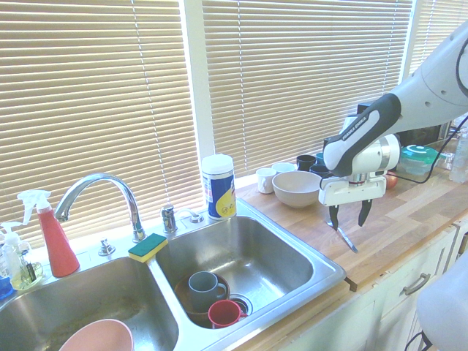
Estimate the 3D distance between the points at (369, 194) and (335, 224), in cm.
13.2
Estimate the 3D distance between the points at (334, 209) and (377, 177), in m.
0.148
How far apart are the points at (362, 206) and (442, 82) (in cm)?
49.6
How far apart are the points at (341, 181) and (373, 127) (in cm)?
28.2
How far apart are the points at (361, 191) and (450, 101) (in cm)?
41.2
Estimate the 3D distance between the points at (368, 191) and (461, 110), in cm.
40.5
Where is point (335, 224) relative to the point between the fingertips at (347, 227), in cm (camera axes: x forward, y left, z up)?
-2.8, 4.8, 1.2
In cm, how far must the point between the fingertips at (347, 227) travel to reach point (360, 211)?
6.2
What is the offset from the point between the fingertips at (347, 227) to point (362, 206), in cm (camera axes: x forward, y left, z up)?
-2.3, -3.5, 6.6
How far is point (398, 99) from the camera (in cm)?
50.6
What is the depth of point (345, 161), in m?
0.641
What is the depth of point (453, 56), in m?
0.414
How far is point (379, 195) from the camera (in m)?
0.848
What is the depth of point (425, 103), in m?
0.474
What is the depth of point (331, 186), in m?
0.800
